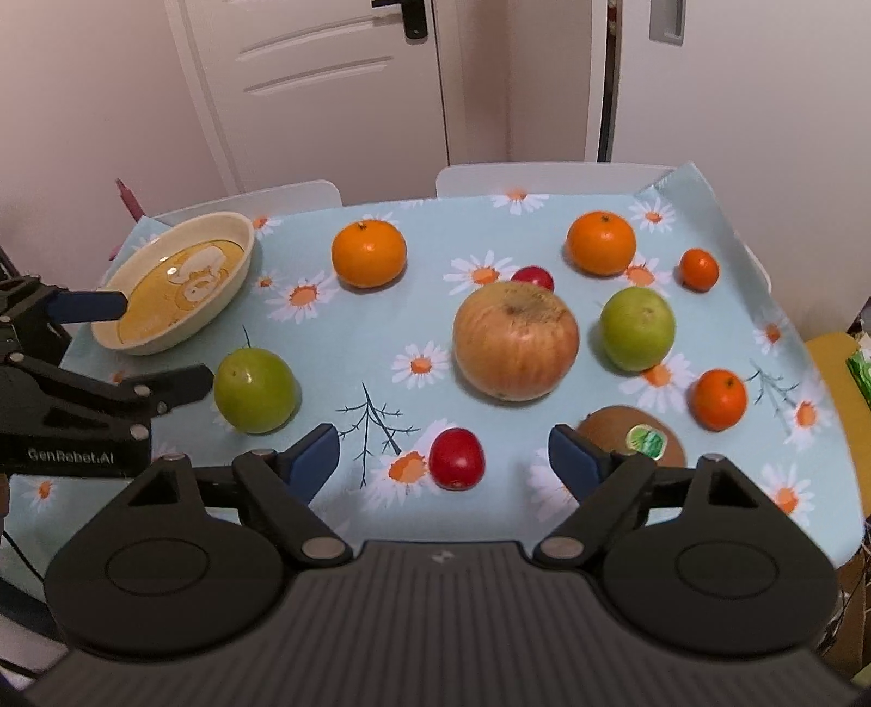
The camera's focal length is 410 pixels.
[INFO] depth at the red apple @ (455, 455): 20.3cm.
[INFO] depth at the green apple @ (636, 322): 22.4cm.
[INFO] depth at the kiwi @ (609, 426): 19.5cm.
